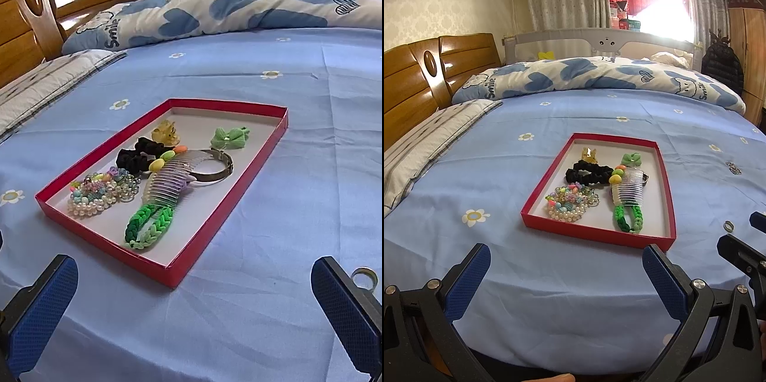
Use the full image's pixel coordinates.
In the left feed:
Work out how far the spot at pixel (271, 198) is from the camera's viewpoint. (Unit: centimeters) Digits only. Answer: 27.3
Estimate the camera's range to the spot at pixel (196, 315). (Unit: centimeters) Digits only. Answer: 19.0
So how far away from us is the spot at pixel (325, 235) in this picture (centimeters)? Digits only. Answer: 22.2
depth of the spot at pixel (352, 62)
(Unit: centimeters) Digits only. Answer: 51.5
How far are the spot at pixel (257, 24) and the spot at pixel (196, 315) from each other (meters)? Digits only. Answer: 0.933
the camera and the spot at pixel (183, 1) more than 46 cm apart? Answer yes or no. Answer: Yes.
